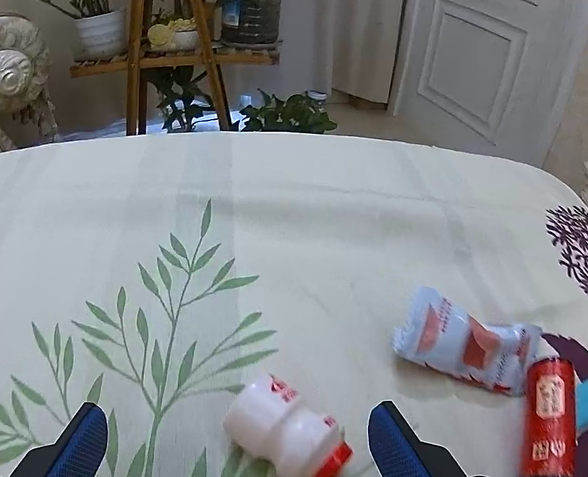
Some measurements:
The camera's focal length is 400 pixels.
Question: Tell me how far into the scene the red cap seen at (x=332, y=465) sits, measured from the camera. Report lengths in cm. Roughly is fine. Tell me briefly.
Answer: The red cap seen at (x=332, y=465) sits about 10 centimeters away.

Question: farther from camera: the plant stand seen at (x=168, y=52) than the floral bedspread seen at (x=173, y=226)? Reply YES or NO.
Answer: YES.

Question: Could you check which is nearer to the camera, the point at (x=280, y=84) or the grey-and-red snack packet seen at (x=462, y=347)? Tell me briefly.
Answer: The grey-and-red snack packet seen at (x=462, y=347), by the look of it.

